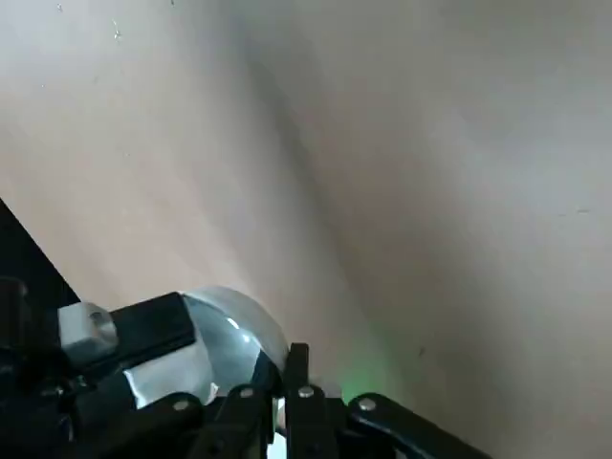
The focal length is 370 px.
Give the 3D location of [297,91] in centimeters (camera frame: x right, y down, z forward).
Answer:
(-0.7, -11.0, 29.0)

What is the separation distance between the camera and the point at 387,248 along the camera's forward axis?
32.2cm

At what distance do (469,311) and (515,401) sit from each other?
104 mm

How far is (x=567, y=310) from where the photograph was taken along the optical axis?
26.2cm

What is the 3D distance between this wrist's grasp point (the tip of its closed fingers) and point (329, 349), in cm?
31.0

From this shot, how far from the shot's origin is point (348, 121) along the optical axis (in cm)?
28.0

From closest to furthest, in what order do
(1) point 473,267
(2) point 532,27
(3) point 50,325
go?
(3) point 50,325 → (2) point 532,27 → (1) point 473,267

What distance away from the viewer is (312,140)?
1.006 feet

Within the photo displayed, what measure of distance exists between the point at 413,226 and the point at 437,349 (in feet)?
0.44

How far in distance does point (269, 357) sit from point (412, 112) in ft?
0.63

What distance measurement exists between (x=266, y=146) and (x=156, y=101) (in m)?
0.15

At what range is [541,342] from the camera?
28.6cm

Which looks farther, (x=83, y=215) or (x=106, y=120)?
(x=83, y=215)

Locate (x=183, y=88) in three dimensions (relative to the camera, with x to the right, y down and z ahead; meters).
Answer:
(-0.121, -0.139, 0.359)

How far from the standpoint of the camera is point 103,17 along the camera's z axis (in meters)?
0.37

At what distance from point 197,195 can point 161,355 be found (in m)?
0.30

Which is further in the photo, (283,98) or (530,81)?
(283,98)

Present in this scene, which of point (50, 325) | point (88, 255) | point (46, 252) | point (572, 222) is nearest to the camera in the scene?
point (50, 325)

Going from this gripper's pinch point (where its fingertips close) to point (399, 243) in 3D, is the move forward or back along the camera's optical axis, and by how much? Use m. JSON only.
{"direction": "forward", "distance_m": 0.157}

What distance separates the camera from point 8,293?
146mm

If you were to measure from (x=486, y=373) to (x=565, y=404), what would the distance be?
0.06 meters

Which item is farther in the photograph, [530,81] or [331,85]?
[331,85]

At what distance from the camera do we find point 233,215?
41.7 cm

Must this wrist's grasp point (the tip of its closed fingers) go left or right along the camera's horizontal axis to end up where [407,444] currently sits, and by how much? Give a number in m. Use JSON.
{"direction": "right", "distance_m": 0.032}

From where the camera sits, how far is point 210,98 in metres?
0.34

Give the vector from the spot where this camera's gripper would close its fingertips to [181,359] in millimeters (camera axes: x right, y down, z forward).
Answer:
(-47, 2, 7)

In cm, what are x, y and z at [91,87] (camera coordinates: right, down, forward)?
(-26.1, -17.4, 44.4)
